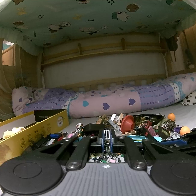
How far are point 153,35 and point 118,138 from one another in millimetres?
1883

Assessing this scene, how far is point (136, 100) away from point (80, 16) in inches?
33.49

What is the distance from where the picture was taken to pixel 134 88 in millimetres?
795

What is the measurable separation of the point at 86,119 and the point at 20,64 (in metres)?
1.054

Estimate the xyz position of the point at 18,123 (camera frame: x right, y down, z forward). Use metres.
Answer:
(-0.543, 0.160, 0.613)

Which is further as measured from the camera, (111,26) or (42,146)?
(111,26)

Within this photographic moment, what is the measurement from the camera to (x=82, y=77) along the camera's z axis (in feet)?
5.299

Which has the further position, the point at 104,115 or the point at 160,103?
the point at 160,103

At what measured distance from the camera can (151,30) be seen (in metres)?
1.189

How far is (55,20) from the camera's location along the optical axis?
0.796 m

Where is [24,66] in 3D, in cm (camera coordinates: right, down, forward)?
(-90.9, -40.1, 113.3)

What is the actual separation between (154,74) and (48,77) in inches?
64.41

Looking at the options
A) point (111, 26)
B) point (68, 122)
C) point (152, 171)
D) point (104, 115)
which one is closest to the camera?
point (152, 171)

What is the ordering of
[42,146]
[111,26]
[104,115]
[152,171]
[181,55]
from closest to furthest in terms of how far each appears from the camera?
[152,171] → [42,146] → [104,115] → [111,26] → [181,55]

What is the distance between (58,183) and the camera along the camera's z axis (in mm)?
41

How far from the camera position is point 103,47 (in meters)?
1.521

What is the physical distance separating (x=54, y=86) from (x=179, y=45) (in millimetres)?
1923

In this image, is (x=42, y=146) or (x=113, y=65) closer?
(x=42, y=146)

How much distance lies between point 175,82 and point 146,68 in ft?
2.978

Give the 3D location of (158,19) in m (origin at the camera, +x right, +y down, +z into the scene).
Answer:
(0.607, -0.847, 0.844)

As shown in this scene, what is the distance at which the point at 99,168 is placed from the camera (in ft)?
0.183

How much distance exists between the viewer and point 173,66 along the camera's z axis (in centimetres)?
134.1

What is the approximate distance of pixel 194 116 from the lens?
0.422 meters
